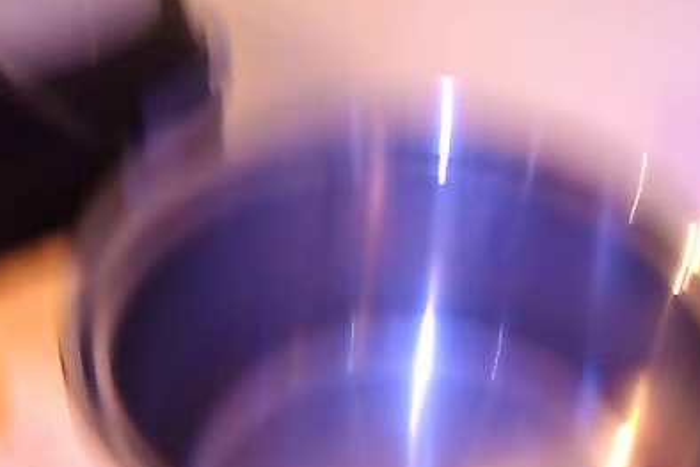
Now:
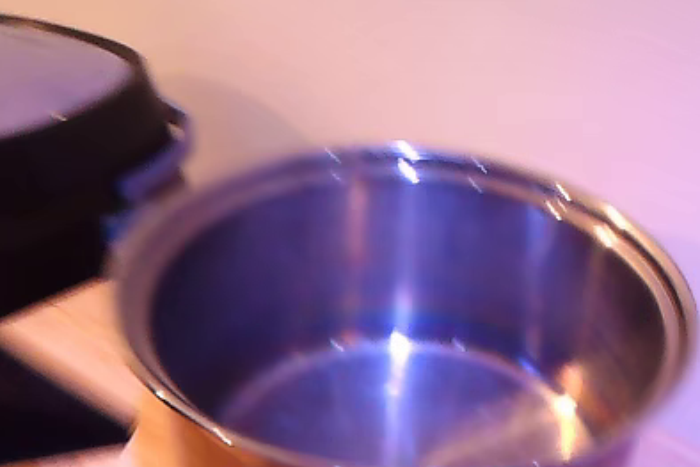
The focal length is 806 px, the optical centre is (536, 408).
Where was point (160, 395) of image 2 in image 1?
moved
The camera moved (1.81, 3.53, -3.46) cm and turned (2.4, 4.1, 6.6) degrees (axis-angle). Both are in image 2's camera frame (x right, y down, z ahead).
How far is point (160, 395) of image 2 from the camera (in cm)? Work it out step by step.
In image 1: it moved, so can't triangulate
Estimated depth: about 26.6 cm
